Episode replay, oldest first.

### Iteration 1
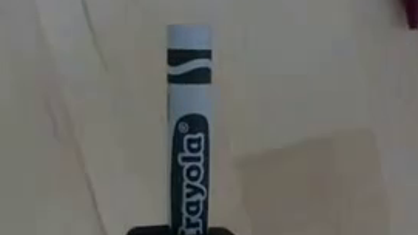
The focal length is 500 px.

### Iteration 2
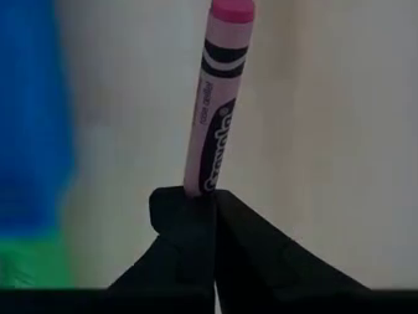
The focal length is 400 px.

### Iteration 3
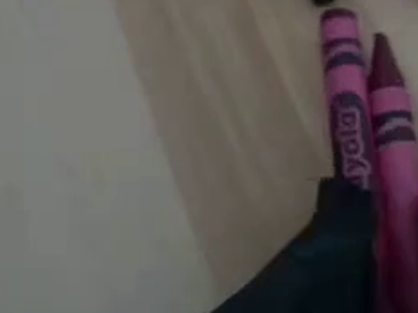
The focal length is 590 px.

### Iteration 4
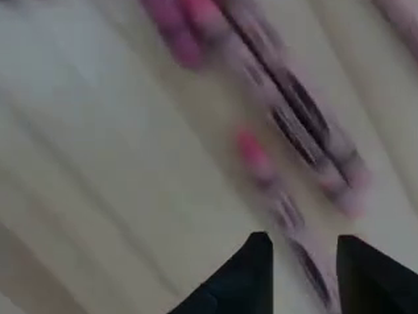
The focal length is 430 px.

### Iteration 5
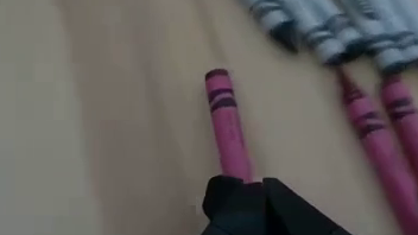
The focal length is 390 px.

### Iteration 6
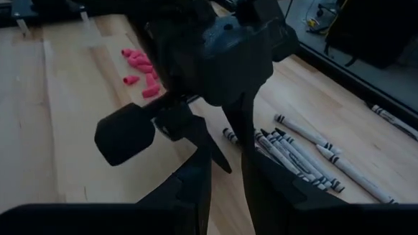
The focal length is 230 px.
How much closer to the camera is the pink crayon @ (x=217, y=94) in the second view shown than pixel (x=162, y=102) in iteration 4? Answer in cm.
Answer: 5.1 centimeters
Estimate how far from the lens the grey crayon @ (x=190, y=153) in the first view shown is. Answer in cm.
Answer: about 9.7 centimeters
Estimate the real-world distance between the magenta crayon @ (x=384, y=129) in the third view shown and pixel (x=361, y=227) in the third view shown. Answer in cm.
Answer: about 3.1 centimeters
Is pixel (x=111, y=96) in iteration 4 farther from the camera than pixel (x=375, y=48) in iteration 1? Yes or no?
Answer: no
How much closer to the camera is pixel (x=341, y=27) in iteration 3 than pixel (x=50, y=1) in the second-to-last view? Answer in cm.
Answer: 2.5 centimeters
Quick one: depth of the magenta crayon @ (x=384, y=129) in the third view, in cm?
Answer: about 10.8 centimeters
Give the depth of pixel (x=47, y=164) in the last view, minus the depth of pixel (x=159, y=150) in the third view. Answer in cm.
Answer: 10.1 centimeters
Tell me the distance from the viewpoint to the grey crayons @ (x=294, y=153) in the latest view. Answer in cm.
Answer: about 24.7 centimeters
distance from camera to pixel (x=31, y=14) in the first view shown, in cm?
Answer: about 15.1 centimeters
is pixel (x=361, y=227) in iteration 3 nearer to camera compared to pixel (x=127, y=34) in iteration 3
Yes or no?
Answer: yes
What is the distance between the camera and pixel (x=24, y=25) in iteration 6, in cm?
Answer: about 41.1 centimeters
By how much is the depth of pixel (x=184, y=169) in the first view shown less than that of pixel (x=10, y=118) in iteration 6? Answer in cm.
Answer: 16.7 centimeters
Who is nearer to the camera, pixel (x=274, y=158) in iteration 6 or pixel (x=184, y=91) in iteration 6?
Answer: pixel (x=184, y=91) in iteration 6
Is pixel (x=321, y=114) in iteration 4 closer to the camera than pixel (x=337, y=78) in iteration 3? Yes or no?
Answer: no
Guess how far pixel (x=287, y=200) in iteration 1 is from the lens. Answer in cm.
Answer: about 16.8 centimeters
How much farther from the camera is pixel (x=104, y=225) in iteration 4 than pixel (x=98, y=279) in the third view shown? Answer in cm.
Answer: 2.6 centimeters
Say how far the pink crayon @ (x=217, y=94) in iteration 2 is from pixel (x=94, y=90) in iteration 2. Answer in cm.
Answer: about 13.6 centimeters
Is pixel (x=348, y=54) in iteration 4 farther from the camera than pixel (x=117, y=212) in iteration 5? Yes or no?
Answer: yes
